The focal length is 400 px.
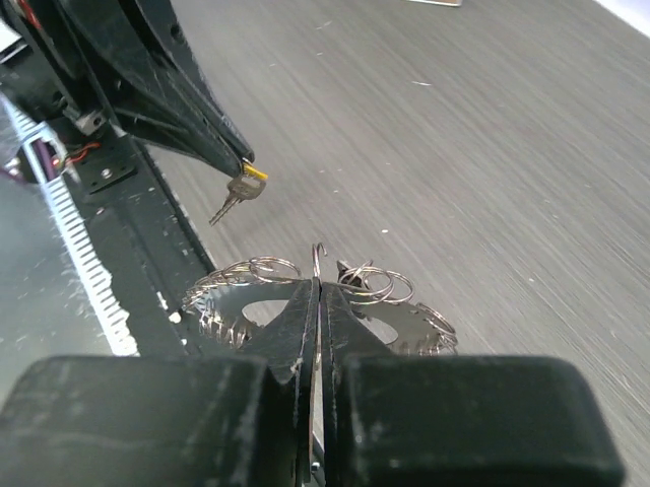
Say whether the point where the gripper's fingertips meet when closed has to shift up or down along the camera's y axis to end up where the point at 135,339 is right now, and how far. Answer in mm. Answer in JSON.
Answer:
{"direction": "down", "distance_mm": 87}

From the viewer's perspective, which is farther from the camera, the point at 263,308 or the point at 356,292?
the point at 263,308

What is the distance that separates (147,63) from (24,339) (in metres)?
0.391

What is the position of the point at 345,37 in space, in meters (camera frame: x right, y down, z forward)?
(0.029, -0.315, 0.603)

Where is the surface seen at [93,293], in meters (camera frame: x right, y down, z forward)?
(-0.267, 0.058, 0.453)

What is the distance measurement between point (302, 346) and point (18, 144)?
0.639 meters

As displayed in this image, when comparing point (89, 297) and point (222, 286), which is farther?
point (89, 297)

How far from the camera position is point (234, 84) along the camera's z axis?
0.573 meters

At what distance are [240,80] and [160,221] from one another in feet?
0.789

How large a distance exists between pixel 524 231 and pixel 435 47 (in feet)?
1.026

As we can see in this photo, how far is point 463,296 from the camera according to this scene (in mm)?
438

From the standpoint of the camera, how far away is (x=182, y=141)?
9.88 inches

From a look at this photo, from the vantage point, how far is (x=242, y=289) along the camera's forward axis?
0.166 meters

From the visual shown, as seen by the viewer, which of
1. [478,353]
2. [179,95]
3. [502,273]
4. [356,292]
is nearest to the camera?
[356,292]

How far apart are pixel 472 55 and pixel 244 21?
0.356 meters

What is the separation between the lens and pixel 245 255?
467 mm

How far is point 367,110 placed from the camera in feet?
1.790

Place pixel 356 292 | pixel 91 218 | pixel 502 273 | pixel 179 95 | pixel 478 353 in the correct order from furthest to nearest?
pixel 91 218, pixel 502 273, pixel 478 353, pixel 179 95, pixel 356 292

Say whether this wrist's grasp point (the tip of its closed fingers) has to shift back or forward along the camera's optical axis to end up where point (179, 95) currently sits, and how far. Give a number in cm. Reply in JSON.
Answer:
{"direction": "forward", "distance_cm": 6.6}

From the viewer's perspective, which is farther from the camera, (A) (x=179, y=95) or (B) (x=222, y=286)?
(A) (x=179, y=95)

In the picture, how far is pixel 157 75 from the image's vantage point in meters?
0.206

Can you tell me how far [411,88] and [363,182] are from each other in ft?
0.557

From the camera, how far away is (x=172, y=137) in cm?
25.2

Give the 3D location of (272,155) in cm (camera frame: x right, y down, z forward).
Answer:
(-7.0, -11.4, 52.1)

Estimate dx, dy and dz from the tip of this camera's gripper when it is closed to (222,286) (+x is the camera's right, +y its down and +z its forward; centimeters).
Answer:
(-4.1, 0.0, 1.9)

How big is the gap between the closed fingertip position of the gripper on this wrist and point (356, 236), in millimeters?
325

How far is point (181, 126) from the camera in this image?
233mm
